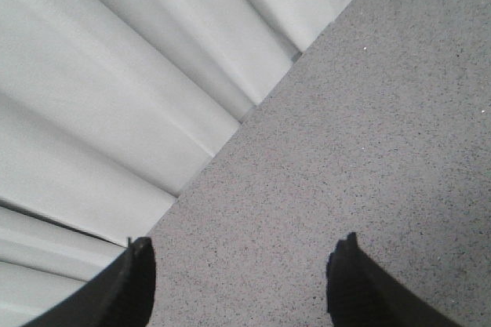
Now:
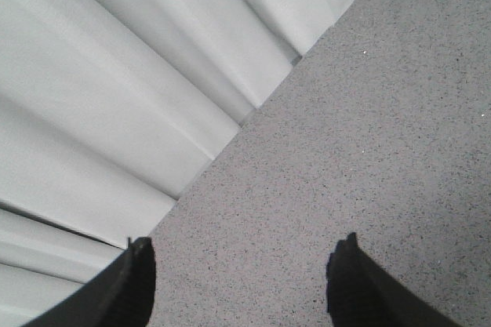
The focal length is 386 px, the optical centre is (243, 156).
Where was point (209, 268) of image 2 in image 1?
[209, 265]
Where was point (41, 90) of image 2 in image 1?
[40, 87]
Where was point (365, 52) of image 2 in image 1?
[365, 49]
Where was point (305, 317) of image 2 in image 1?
[305, 314]
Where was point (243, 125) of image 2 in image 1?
[243, 122]
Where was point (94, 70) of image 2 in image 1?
[93, 67]
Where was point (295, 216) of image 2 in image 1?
[295, 213]
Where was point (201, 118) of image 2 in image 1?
[200, 115]
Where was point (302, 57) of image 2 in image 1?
[302, 54]
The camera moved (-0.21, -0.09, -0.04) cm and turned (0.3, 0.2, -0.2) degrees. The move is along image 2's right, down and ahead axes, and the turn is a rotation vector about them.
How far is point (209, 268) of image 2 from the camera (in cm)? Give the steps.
Same point in image 1: (209, 265)
Lens distortion: small
With the camera's turn undone = (209, 265) rotated by (-0.3, -0.2, 0.2) degrees = (207, 267)
Shift in x = 207 - 209 = -2 px, too small to triangulate
Depth: about 51.6 cm
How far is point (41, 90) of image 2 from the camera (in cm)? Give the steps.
Same point in image 1: (40, 87)
Lens distortion: small
With the camera's turn undone = (40, 87) rotated by (-0.3, -0.2, 0.2) degrees = (39, 88)
Shift in x = 39 - 41 = -2 px, too small to triangulate
Depth: about 44.7 cm
